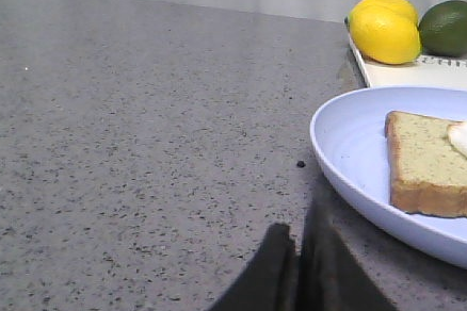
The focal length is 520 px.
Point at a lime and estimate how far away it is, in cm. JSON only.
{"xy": [452, 28], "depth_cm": 60.5}
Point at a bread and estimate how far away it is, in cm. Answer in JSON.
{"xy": [433, 180], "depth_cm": 28.5}
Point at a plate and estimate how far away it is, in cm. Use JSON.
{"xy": [345, 127], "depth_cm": 36.3}
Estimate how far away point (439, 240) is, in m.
0.232
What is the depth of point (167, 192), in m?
0.288
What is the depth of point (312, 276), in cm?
10.2
